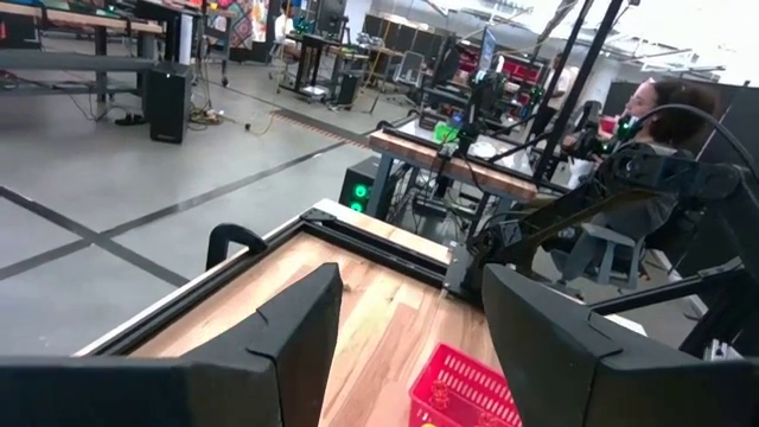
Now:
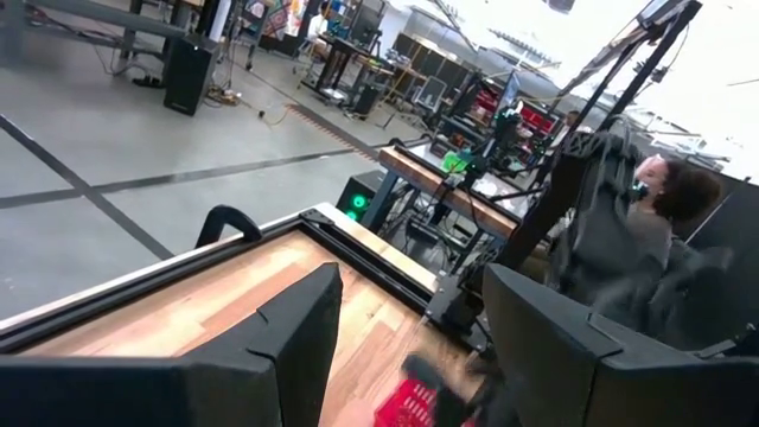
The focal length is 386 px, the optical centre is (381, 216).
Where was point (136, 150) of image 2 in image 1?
[134, 188]
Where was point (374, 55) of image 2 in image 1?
[345, 42]
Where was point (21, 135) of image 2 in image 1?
[21, 199]
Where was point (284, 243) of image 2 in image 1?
[290, 248]
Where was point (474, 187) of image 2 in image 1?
[471, 152]
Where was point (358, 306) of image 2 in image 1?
[376, 293]
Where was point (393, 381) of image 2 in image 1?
[422, 358]
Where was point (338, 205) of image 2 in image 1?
[340, 199]
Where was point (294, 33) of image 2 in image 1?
[262, 39]
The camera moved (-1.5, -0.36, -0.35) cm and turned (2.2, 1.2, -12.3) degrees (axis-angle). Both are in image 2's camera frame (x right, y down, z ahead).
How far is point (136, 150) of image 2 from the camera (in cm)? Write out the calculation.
Match in image 1: (134, 188)
Lens distortion: small
Without the rotation = (134, 188) rotated by (-2.2, -1.2, 12.3) degrees = (134, 149)
Parallax in x = 134 − 136 = -2 px, too small to triangulate
Depth by eye ≈ 250.5 cm
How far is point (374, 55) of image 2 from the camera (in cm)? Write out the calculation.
Match in image 1: (345, 42)
Lens distortion: small
Without the rotation = (345, 42) rotated by (-2.2, -1.2, 12.3) degrees = (373, 55)
Parallax in x = 373 − 374 = -1 px, too small to triangulate
Depth by eye ≈ 566.0 cm
